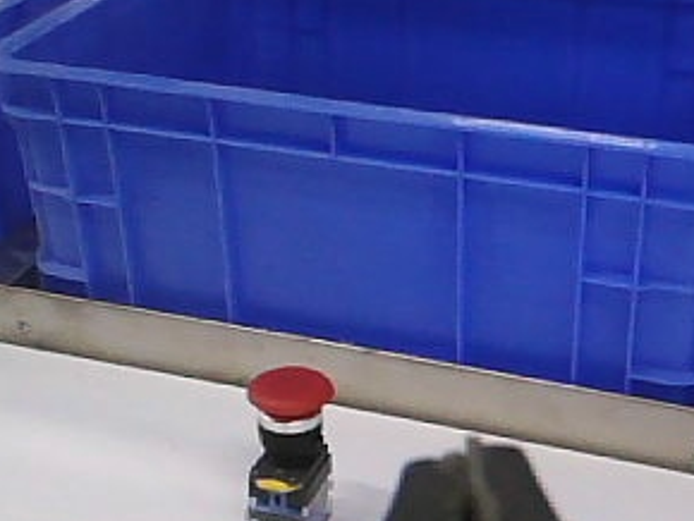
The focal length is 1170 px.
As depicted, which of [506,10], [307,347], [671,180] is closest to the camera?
[671,180]

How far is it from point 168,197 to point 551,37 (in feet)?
1.033

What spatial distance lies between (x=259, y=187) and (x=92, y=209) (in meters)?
0.112

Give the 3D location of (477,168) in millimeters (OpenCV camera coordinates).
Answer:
(63, -45, 564)

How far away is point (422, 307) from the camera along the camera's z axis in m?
0.626

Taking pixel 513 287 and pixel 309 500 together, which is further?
pixel 513 287

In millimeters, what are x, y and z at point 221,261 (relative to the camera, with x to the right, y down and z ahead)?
(-70, 0, 666)

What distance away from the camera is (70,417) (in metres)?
0.658

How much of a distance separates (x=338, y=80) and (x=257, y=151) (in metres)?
0.296

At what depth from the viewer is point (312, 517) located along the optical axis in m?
0.544

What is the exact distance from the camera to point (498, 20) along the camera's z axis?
32.62 inches

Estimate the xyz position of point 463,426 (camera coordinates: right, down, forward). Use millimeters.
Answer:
(63, 90, 633)

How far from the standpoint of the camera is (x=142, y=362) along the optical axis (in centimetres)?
70.9

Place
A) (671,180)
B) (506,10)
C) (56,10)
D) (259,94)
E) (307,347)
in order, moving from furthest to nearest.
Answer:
1. (506,10)
2. (56,10)
3. (307,347)
4. (259,94)
5. (671,180)

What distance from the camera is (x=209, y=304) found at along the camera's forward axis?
2.260 ft

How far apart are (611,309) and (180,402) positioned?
24.8 cm

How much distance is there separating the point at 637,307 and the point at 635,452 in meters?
0.080

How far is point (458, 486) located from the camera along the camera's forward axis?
104mm

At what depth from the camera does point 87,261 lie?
0.707 metres

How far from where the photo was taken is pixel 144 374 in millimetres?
702

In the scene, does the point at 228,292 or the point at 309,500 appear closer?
the point at 309,500

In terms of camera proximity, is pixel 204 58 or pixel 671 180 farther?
pixel 204 58

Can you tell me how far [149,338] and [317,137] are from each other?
179 millimetres
